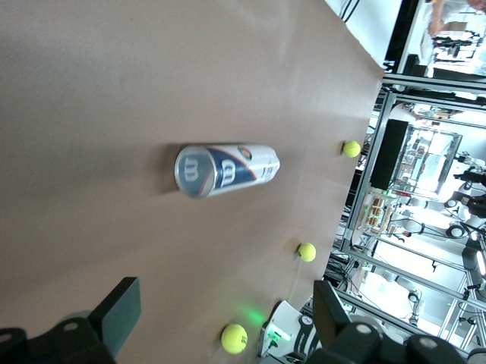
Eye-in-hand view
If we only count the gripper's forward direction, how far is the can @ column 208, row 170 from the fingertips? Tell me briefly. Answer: Approximately 276 mm.
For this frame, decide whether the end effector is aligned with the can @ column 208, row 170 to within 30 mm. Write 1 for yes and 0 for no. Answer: 0
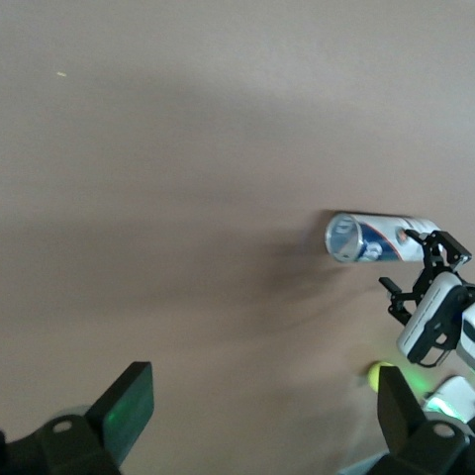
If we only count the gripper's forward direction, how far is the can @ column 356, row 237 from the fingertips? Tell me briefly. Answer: Approximately 411 mm.
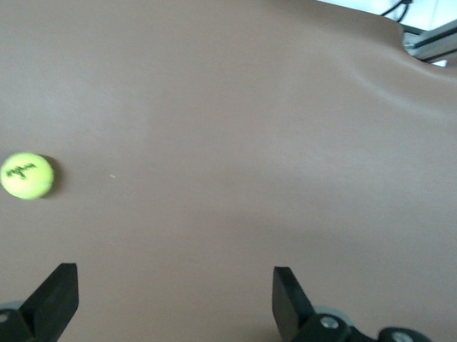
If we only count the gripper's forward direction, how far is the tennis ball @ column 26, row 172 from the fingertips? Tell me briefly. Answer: Approximately 306 mm.
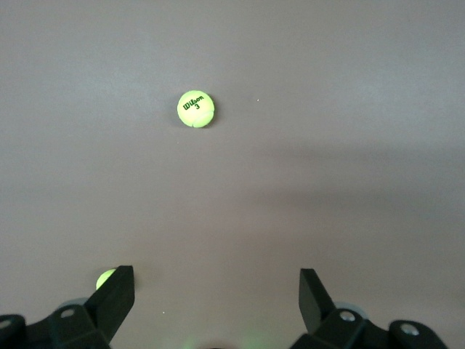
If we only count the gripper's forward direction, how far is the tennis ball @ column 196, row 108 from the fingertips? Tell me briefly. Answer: Approximately 356 mm.
